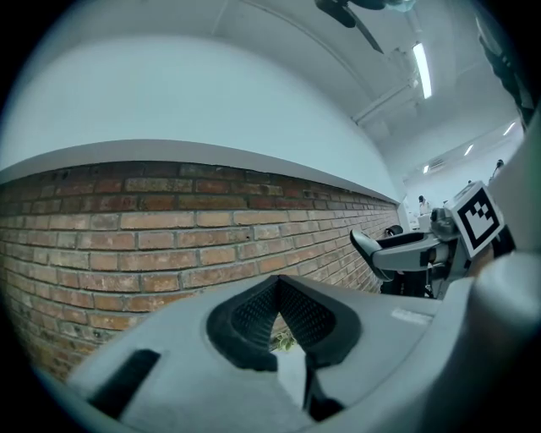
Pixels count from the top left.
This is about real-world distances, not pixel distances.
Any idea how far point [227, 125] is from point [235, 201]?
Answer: 25.2 cm
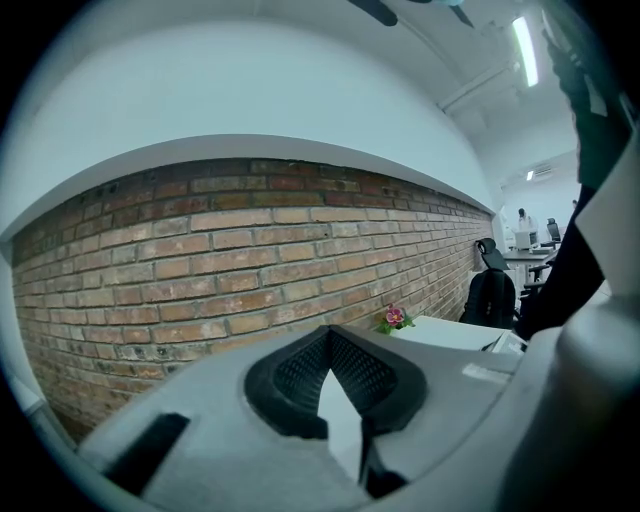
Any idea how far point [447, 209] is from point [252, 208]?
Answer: 126.0 cm
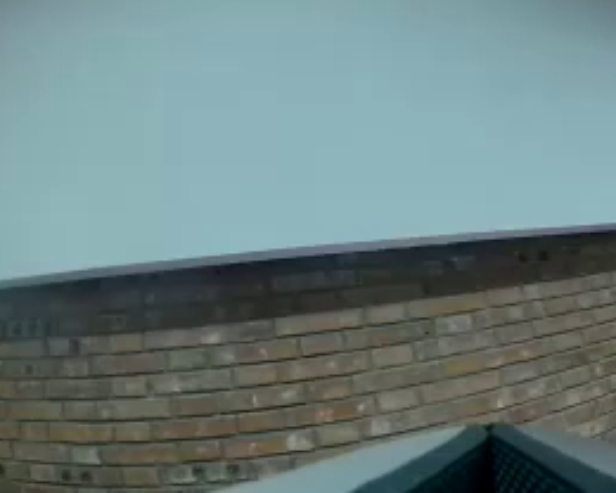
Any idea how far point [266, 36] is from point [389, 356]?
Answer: 101.4 cm
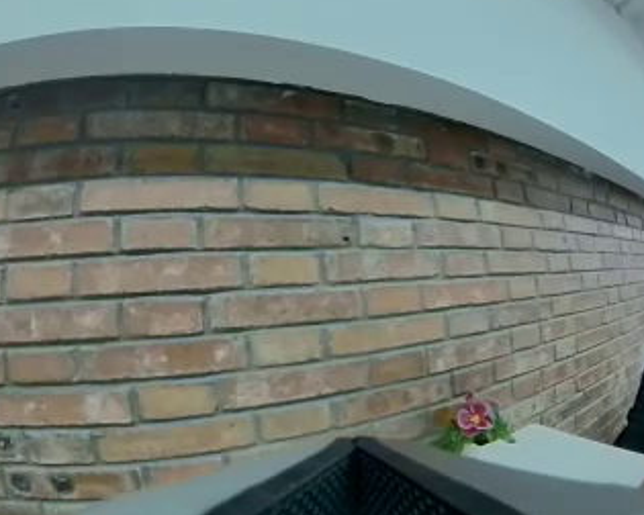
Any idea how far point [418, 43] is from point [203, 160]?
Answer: 38.4 cm
